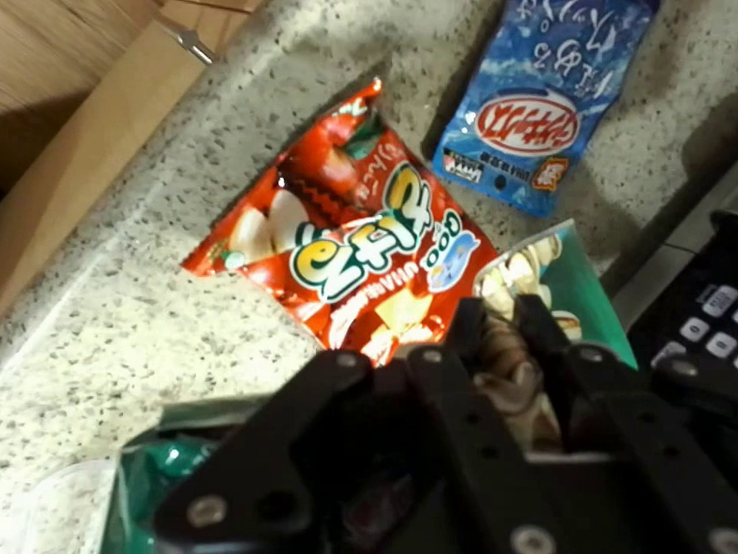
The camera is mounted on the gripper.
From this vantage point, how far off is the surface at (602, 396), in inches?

4.1 inches.

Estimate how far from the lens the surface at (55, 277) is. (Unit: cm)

22.0 centimetres.

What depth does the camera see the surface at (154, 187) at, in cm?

21.6 centimetres.

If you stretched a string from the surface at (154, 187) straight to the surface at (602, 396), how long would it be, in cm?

17.6 centimetres.

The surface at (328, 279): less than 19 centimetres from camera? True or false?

False.

